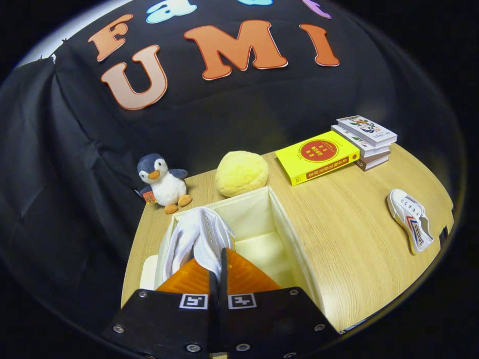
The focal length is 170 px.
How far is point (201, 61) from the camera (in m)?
0.49
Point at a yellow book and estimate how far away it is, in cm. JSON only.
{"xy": [323, 153], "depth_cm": 47.0}
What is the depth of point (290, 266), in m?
0.28
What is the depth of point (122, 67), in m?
0.48
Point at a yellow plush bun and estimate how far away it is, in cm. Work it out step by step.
Location: (243, 170)
Edge pixels: (216, 173), (268, 173)
Span in the image = 268 - 216 = 52 px
True span ≈ 15.3 cm
Distance = focal length · true span / span in the image = 170 · 15.3 / 52 = 50.0 cm
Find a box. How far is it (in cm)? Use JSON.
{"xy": [252, 212], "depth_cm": 32.7}
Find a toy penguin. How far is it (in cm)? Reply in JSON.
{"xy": [165, 182], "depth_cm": 54.8}
